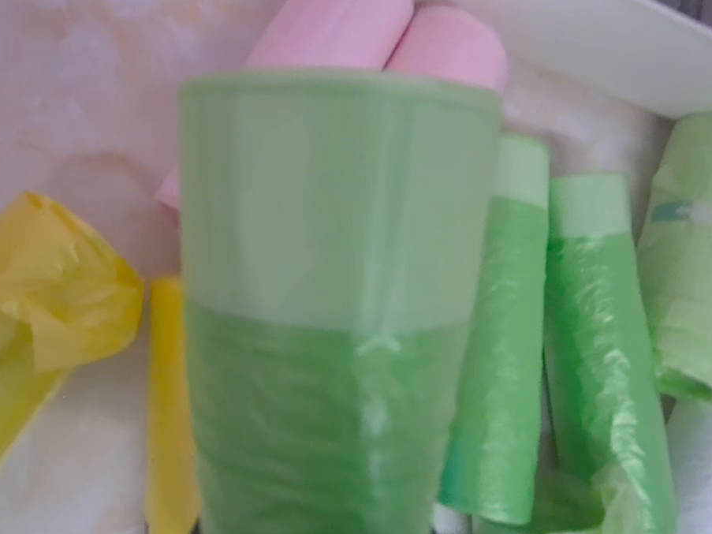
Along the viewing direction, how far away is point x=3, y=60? 190 millimetres
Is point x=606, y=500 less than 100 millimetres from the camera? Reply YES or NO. NO
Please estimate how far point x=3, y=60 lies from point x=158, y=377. 132 millimetres
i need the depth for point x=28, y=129 193 millimetres
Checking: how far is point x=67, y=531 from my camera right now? 191 millimetres
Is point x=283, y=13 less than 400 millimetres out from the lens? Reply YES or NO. YES
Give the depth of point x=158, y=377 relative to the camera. 182 millimetres
